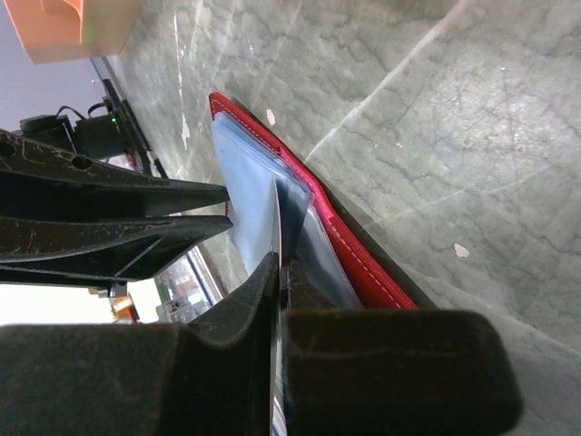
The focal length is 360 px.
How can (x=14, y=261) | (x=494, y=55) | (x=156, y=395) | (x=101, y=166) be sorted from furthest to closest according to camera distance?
(x=101, y=166) → (x=14, y=261) → (x=494, y=55) → (x=156, y=395)

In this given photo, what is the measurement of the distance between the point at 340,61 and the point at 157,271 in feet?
0.587

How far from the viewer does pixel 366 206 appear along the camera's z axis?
4.70 inches

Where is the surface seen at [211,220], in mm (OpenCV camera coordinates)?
(-48, 3, 201)

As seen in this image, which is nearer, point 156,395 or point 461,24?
point 156,395

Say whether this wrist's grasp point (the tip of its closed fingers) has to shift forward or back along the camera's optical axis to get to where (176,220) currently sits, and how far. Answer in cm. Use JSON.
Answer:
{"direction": "forward", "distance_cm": 4.7}

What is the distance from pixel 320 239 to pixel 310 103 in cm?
5.0

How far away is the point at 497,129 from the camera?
0.074m

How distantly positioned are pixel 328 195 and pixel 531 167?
0.075 m

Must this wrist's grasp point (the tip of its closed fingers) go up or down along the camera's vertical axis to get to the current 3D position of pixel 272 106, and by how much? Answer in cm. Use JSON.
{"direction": "up", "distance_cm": 6.3}

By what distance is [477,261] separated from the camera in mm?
89

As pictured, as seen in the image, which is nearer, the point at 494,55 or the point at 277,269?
the point at 494,55

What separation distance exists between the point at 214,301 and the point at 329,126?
342mm

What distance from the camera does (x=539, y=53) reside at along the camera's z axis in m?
0.063

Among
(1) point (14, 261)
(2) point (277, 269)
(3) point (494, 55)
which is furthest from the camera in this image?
(1) point (14, 261)

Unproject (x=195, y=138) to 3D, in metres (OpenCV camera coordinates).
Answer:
(-0.075, -0.057, 0.263)

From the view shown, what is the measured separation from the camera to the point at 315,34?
113 millimetres

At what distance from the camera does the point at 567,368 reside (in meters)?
0.078

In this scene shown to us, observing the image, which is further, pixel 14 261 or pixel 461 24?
pixel 14 261

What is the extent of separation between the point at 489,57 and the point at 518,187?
1.07 inches

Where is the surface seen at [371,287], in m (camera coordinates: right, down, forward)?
(0.025, 0.024, 0.121)

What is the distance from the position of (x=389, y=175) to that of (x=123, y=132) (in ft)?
1.670

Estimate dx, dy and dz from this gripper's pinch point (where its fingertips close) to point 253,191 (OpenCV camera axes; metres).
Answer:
(-0.018, -0.029, 0.025)

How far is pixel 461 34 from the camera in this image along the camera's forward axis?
74mm

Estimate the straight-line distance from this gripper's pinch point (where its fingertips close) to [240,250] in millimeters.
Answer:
81

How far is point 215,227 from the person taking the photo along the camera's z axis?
8.09 inches

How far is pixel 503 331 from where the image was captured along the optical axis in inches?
3.51
